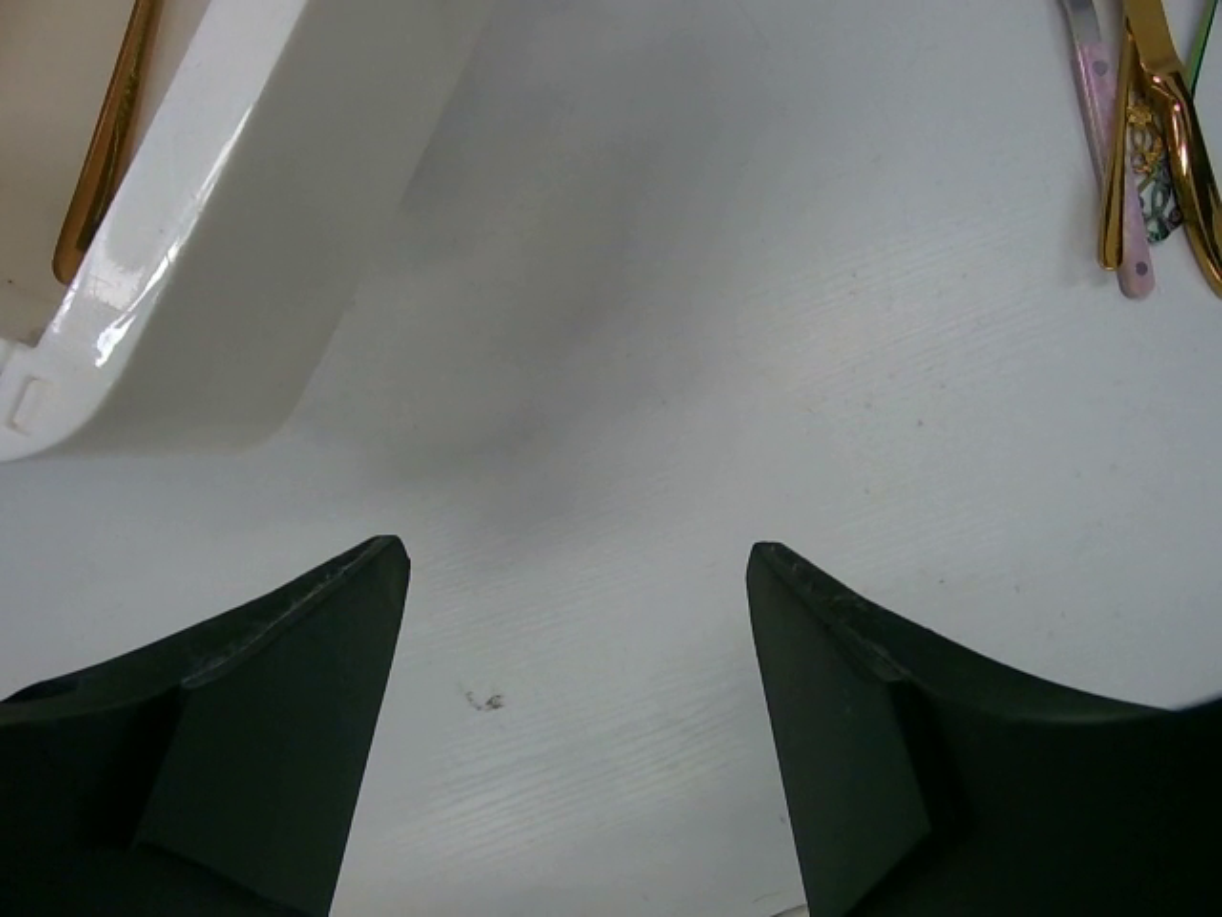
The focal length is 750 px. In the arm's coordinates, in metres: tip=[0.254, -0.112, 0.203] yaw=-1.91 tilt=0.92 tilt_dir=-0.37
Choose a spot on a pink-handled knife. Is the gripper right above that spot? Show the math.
Pink-handled knife: at (1096, 67)
Where the gripper would land: (578, 523)
Gap right in the image ≈ 0.234 m
Gap up in the image ≈ 0.208 m
Image right, in the arm's axes = (cos(yaw), sin(yaw)) = (cos(-1.91), sin(-1.91)) = (-0.333, -0.943)
Image up, in the arm's axes = (-sin(yaw), cos(yaw)) = (0.943, -0.333)
Move = gap right * image right + gap up * image up = 0.234 * (-0.333, -0.943) + 0.208 * (0.943, -0.333) = (0.118, -0.290) m
New position = tip + move = (0.254, -0.112) + (0.118, -0.290) = (0.372, -0.402) m
Distance to move = sqrt(0.118^2 + (-0.290)^2) = 0.313 m
Lined up (within 0.02 m)? 0.313 >= 0.02, so no
